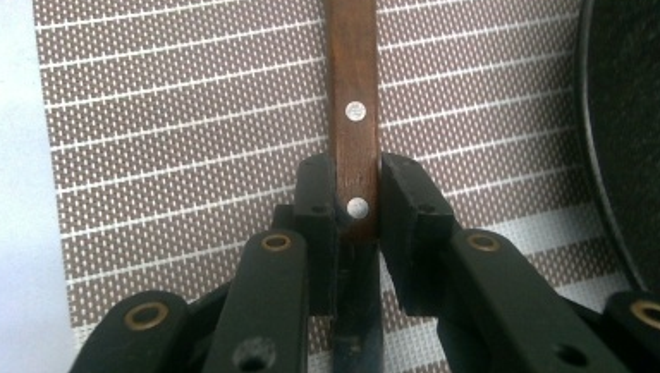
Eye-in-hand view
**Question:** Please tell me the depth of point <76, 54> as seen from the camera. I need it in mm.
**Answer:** Maybe 110 millimeters.

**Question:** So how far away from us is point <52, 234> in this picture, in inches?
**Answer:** Its depth is about 4.0 inches.

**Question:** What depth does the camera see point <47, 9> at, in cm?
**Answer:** Somewhere near 11.1 centimeters.

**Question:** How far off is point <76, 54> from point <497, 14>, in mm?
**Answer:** It comes to 137 millimeters.

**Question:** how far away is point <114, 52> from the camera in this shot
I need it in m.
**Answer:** About 0.111 meters.

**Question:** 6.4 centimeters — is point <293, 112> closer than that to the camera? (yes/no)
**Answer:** no

